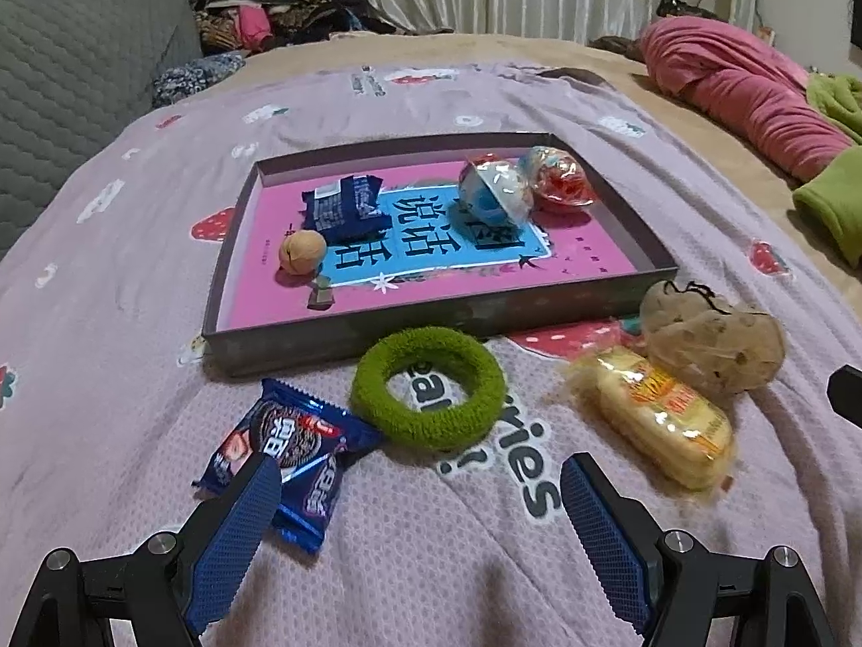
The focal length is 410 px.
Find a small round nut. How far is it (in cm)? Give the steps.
Position in the image: (302, 252)
Endpoints: (303, 229), (303, 277)
Apparent span = 277 - 229 = 48 px
True span: about 3.3 cm
Distance = focal length * true span / apparent span = 410 * 3.3 / 48 = 28.2 cm
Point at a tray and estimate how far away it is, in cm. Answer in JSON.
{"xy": [431, 273], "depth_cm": 27.3}
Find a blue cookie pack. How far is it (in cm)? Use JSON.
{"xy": [292, 456], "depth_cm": 16.6}
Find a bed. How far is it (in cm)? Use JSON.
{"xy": [100, 304], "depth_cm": 25.8}
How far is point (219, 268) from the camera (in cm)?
24.6
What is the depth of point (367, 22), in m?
1.575
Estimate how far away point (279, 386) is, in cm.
20.3
